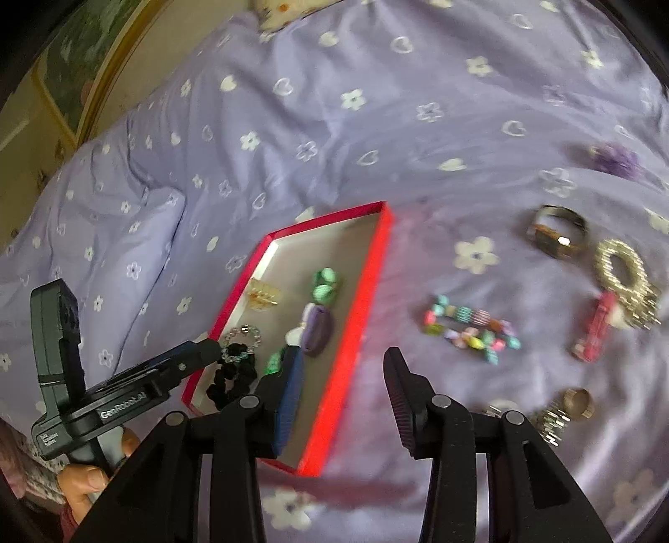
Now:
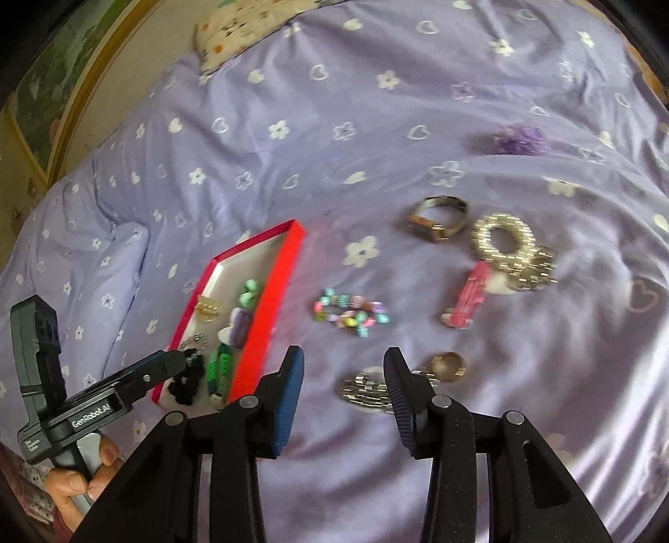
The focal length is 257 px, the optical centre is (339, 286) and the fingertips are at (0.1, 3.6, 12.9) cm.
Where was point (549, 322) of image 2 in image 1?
[654, 364]
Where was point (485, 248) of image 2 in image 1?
[608, 276]
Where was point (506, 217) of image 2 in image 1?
[623, 245]
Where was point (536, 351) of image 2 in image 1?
[645, 393]
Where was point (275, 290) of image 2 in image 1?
[367, 288]
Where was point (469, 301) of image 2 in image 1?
[598, 333]
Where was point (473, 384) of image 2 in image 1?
[598, 423]
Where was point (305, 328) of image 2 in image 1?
[413, 342]
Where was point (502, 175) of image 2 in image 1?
[611, 197]
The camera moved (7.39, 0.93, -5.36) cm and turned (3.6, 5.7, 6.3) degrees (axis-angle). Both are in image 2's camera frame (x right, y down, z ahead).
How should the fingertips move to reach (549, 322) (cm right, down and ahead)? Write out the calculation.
Same point in image 1: (654, 364)
Lens distortion: too large to triangulate
Depth by eye ≈ 13.3 cm
Right of the camera ≈ 14.6 cm
Down from the camera ≈ 2.5 cm
Offset = (right, down, depth) − fingertips = (14.6, 2.5, 13.3) − (0.1, 3.6, 12.9) = (14.5, -1.1, 0.4) cm
Between the fingers? no
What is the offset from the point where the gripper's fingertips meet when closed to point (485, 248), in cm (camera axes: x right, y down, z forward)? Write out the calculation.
Same point in image 1: (608, 276)
Lens distortion: too large to triangulate
Depth by eye ≈ 18.9 cm
Right of the camera ≈ 12.3 cm
Down from the camera ≈ -3.2 cm
Offset = (right, down, depth) − fingertips = (12.3, -3.2, 18.9) − (0.1, 3.6, 12.9) = (12.2, -6.8, 6.0) cm
Between the fingers? no
